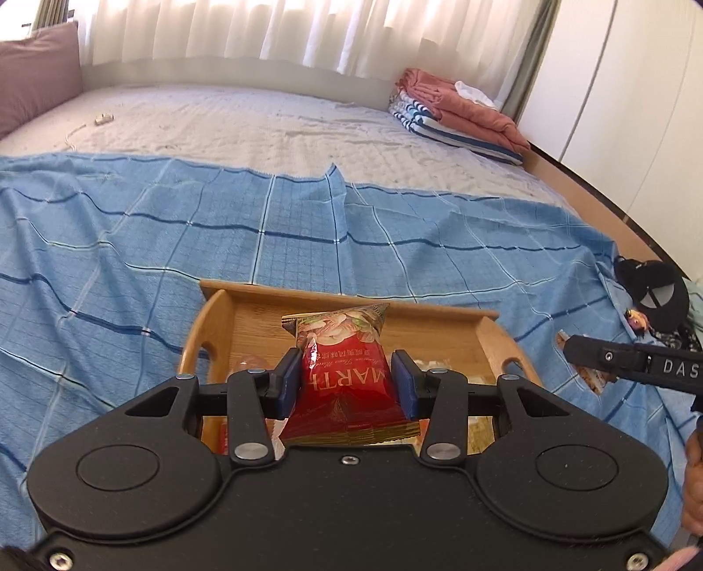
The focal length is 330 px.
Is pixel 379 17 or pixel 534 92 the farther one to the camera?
pixel 534 92

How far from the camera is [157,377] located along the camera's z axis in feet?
0.792

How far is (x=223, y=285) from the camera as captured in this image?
325 millimetres

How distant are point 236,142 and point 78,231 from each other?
0.469m

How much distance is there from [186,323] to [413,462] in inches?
11.73

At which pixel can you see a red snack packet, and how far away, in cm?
[347, 378], 12.9 cm

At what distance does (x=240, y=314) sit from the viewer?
324mm

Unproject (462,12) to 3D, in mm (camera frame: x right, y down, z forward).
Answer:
(539, -1263, 1114)

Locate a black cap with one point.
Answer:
[655, 294]

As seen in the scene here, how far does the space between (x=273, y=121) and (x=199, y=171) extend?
0.436m

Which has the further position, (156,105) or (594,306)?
(156,105)

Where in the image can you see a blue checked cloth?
(132,229)

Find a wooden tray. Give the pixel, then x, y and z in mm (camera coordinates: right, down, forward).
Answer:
(220, 308), at (-127, 31, 303)

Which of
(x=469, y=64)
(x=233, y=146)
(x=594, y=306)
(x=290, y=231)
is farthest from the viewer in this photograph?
(x=469, y=64)

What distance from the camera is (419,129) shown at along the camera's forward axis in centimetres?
116.4

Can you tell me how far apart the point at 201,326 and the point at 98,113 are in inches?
39.99

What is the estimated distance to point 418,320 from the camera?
38.7 centimetres

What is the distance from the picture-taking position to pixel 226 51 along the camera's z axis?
1.083 metres

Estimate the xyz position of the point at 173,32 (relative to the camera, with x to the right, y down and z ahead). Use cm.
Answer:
(-75.2, -103.8, 94.9)

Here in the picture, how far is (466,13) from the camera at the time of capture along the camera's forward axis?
3.668 feet

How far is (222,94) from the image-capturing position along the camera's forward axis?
1.076 meters
